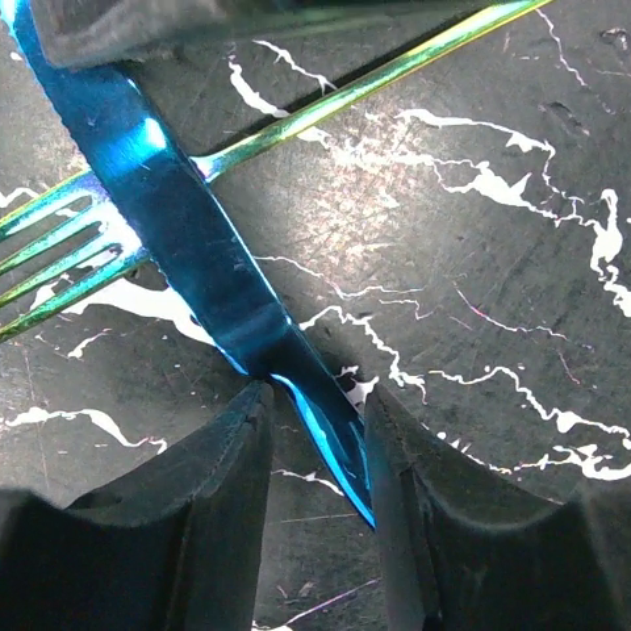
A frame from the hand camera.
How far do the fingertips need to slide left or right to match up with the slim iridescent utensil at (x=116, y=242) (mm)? 45mm to the left
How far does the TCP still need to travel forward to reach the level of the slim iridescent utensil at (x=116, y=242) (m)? 0.014m
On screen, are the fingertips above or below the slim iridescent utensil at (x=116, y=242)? below
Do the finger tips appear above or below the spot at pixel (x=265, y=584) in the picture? above
